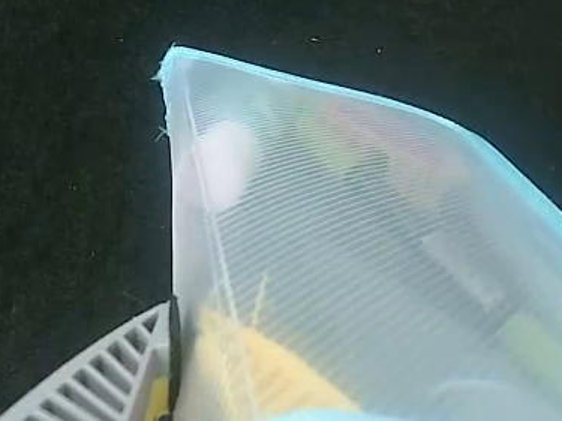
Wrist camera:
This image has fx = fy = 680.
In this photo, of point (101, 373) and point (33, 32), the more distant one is point (33, 32).
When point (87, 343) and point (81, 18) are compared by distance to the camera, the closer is point (87, 343).
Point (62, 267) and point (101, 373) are 128 millimeters apart.
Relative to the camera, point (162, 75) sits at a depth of 273 millimeters.
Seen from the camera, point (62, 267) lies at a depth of 238 millimeters.
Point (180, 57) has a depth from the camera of 275 millimeters.
